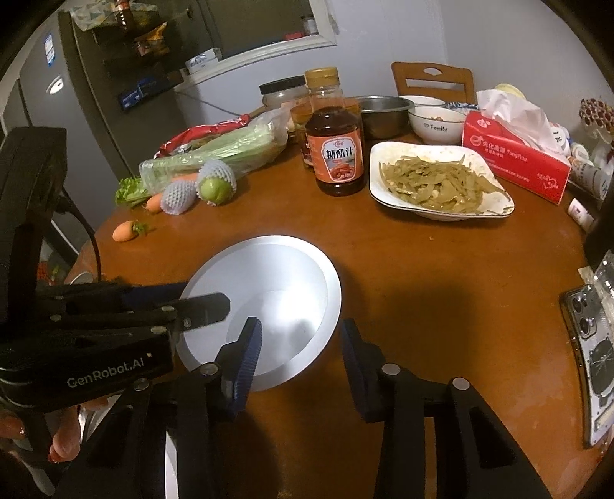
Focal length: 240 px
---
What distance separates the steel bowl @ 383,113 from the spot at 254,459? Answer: about 45.8 cm
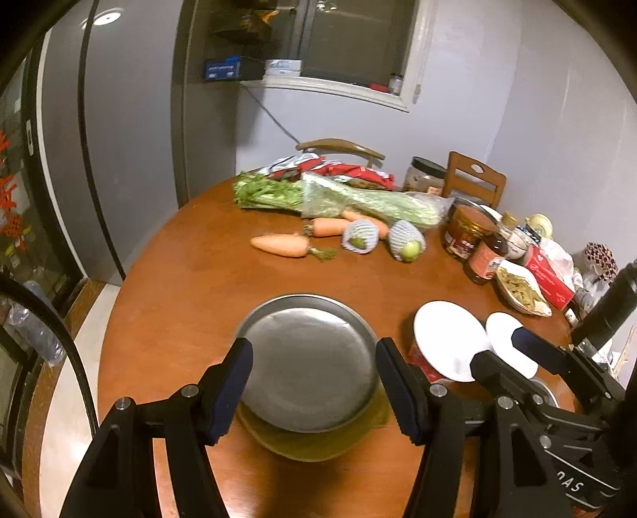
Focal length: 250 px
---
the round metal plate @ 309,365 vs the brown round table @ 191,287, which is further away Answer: the brown round table
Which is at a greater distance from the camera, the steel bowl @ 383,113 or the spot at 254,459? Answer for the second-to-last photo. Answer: the steel bowl @ 383,113
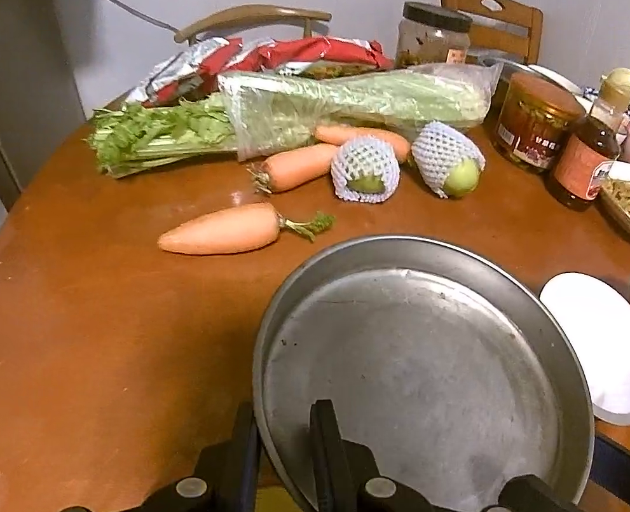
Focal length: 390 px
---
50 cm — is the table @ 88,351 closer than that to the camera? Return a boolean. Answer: true
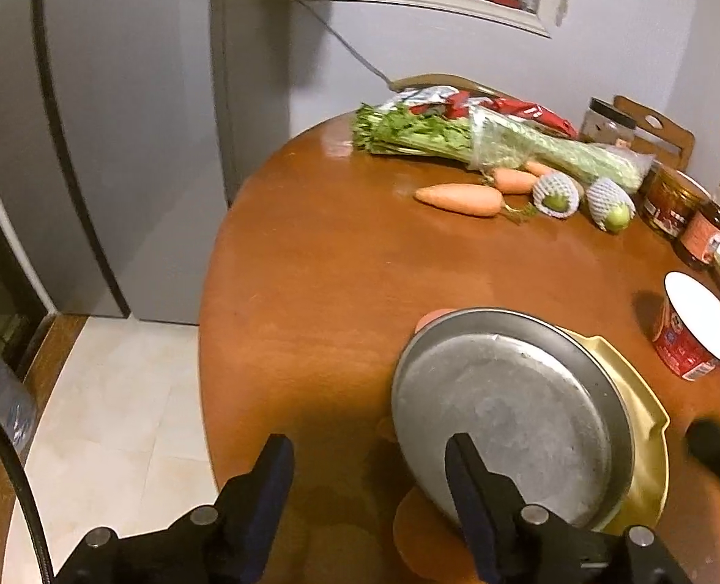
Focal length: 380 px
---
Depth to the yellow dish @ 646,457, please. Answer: about 14.4 cm
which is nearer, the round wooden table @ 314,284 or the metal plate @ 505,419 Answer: the metal plate
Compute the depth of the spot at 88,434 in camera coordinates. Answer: about 84.7 cm
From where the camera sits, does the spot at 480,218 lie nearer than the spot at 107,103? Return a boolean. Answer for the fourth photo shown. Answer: true
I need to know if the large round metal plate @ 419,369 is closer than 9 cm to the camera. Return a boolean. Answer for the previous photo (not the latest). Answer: false
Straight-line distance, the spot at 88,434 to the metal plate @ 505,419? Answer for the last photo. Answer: about 116.7 cm
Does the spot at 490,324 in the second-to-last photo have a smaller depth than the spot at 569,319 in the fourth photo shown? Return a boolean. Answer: true
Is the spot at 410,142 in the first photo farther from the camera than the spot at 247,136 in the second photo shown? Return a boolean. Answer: false
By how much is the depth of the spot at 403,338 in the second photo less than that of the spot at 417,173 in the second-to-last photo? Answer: 8.4 cm
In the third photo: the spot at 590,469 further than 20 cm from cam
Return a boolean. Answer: false
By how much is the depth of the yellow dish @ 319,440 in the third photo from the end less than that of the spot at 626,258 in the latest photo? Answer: 21.0 cm
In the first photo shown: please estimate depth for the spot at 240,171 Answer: about 36.3 cm
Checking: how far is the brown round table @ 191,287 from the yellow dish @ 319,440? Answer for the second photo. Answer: about 24.4 cm
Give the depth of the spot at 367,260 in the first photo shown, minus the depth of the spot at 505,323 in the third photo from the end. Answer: -7.0 cm
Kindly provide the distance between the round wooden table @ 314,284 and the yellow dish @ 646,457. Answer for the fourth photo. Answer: about 25.1 cm
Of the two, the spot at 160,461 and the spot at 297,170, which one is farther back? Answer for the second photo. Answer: the spot at 297,170
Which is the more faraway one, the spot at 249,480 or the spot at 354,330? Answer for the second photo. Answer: the spot at 354,330
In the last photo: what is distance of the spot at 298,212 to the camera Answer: about 35.6 cm
